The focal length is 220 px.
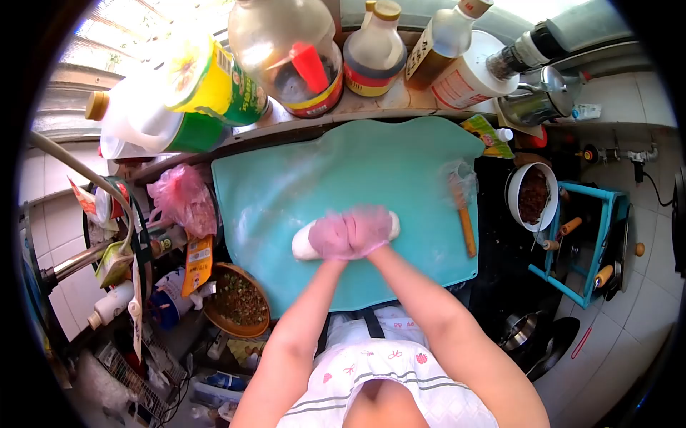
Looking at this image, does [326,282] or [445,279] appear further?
[445,279]

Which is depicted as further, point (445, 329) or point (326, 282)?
point (326, 282)

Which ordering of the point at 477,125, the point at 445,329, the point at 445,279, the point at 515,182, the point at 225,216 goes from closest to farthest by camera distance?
the point at 445,329, the point at 477,125, the point at 515,182, the point at 225,216, the point at 445,279

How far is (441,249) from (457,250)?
1.91 inches

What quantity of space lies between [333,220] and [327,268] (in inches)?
3.95

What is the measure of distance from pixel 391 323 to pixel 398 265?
9.12 inches

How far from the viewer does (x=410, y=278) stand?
38.9 centimetres

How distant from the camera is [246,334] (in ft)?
1.800

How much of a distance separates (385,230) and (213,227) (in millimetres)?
415

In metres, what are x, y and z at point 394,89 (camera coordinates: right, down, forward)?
(0.072, -0.246, 0.350)

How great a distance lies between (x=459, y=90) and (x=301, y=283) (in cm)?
56.3

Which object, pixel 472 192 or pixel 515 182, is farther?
pixel 472 192

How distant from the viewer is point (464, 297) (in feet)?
2.197

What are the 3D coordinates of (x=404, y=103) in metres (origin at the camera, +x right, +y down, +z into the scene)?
(0.091, -0.223, 0.361)

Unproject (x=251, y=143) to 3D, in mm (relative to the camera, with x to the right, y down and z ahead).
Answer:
(-235, -178, 435)

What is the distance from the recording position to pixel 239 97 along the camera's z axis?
0.716 ft

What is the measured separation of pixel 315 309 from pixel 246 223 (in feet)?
0.959

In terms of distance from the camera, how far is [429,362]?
238 millimetres

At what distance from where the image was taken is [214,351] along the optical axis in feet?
2.400

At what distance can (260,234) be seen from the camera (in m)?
0.530

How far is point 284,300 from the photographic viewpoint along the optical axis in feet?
1.839

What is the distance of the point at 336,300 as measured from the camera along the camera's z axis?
526mm

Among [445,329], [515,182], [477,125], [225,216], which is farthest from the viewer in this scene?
[225,216]
